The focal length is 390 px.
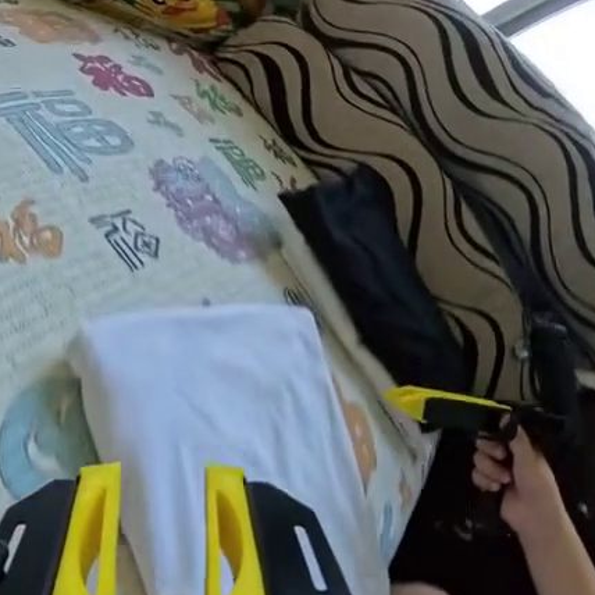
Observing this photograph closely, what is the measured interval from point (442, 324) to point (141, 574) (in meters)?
0.555

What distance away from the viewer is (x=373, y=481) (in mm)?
435

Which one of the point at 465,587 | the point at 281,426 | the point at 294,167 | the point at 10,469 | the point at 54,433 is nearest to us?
the point at 10,469

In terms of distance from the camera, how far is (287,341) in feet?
1.216

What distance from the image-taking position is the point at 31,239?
0.262 metres

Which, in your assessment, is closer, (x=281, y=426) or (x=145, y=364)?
(x=145, y=364)

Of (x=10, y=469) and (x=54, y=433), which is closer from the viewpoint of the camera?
(x=10, y=469)

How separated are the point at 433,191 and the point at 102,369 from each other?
729mm

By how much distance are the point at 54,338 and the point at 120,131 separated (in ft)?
1.005

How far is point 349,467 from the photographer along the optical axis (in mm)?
377

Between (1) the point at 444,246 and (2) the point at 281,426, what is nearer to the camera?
(2) the point at 281,426

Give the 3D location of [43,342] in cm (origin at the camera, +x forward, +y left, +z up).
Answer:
(22.5, 16.6, -2.0)

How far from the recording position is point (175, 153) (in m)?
0.485

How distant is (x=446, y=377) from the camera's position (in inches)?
21.78

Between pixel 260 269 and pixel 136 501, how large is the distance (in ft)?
1.055

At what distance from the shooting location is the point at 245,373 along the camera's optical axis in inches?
12.22

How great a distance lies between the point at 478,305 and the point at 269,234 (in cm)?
46.1

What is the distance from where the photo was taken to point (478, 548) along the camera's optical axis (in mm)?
538

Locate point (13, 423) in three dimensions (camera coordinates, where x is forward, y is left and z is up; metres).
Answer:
(0.180, 0.167, -0.064)

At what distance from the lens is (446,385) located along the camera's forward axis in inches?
21.68

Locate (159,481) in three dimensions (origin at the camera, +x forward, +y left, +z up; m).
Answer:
(0.201, 0.079, -0.106)

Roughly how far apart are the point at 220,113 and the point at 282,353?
1.701ft

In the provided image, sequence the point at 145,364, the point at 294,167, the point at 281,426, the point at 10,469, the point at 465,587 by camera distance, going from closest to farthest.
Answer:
the point at 10,469
the point at 145,364
the point at 281,426
the point at 465,587
the point at 294,167
